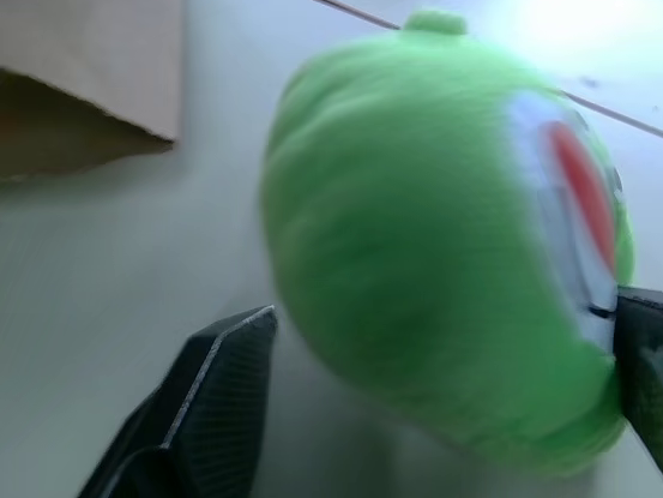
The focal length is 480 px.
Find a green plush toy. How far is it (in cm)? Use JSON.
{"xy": [444, 237], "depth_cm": 6.9}
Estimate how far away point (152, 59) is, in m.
0.135
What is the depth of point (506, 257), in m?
0.069
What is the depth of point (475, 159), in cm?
7.1
